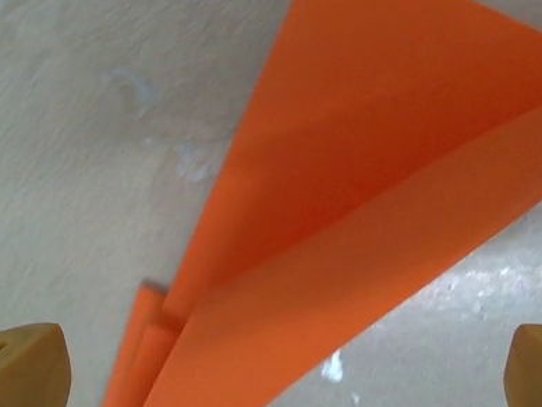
Operator: camera to the spot at (424, 9) distance pls
(in inches) Number only.
Robot: 4.4
Operator: How much farther than the plane at (399, 213) is the spot at (88, 389) from the camera? (in inches) Number only.
Robot: 1.9
Operator: What distance separates the spot at (445, 282) from the camera? (in inches) Number only.
Robot: 5.3
Operator: Now find how far the plane at (399, 213) is from the spot at (445, 282). (in inches) Number only.
Robot: 1.1
Operator: Which of these is closer to the viewer: the spot at (378, 385) or the spot at (406, 42)?
Robot: spot at (406, 42)
Operator: Tell me the distance from the viewpoint to the spot at (286, 251). (in inches) Number only.
Robot: 5.1
Operator: Let me know the depth of the spot at (183, 289). (in inches) Number only.
Robot: 5.7
Operator: If you stretched a string from the spot at (286, 251) straight to the spot at (424, 9), how long would it be? (in inches) Number only.
Robot: 2.4
